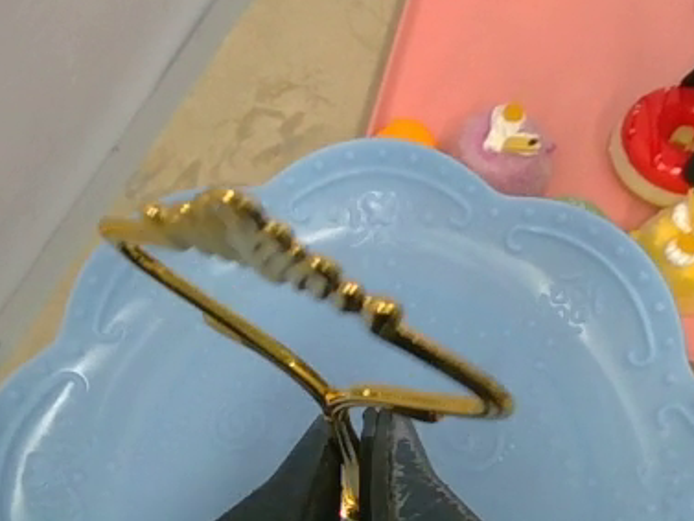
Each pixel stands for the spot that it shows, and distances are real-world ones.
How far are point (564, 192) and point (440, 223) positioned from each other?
25.7 cm

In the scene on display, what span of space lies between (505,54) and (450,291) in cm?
32.0

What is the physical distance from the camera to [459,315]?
6.93 inches

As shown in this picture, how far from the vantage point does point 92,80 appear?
451 mm

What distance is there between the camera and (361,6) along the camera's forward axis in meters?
0.492

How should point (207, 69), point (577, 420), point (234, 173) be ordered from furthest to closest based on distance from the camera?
point (207, 69), point (234, 173), point (577, 420)

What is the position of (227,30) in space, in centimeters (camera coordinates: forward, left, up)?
(50.7, 7.4, 14.3)

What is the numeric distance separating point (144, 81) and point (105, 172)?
0.204 feet

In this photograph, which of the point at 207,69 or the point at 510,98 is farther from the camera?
the point at 207,69

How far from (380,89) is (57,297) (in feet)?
0.686

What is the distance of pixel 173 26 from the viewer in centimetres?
50.0

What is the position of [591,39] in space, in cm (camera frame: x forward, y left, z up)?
(46.1, -14.4, 13.0)

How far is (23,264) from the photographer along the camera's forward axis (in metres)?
0.446

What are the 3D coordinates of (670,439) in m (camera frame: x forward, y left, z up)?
(0.154, -0.066, -0.036)

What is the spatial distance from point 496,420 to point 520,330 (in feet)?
0.067

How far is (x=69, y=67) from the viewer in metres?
0.432

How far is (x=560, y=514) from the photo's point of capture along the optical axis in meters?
0.157

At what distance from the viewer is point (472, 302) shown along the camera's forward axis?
0.176 meters

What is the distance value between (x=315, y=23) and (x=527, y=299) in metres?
0.358

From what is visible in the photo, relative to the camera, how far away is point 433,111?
449 mm

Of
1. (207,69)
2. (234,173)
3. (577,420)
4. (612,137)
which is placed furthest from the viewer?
(207,69)

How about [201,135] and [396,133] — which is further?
[201,135]

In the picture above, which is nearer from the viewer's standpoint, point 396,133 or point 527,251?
point 527,251
